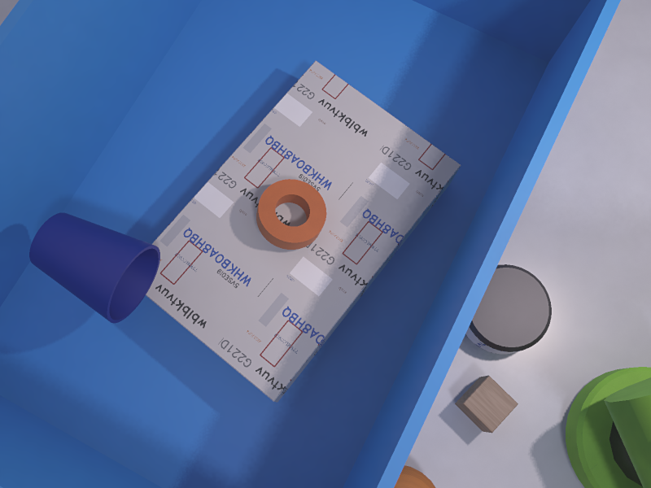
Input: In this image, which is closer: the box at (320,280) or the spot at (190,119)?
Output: the box at (320,280)
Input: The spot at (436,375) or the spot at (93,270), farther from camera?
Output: the spot at (93,270)
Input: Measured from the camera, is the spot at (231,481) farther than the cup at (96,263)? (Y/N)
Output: Y
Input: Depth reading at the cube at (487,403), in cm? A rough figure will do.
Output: 59 cm
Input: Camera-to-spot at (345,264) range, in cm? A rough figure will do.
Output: 59 cm
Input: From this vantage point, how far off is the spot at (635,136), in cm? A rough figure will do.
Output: 70 cm
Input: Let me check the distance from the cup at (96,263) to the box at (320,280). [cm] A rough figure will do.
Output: 20 cm
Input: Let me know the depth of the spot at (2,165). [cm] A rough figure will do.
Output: 54 cm
